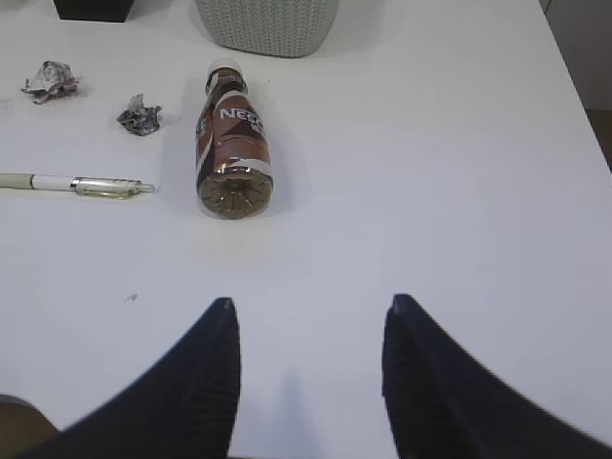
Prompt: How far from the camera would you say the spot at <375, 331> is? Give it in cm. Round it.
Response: 36 centimeters.

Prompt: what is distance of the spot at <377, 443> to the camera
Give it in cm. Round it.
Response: Looks like 31 centimeters.

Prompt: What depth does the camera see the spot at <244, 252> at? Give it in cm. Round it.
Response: About 39 centimeters from the camera.

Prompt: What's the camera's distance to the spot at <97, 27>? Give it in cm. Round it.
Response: I'd say 55 centimeters.

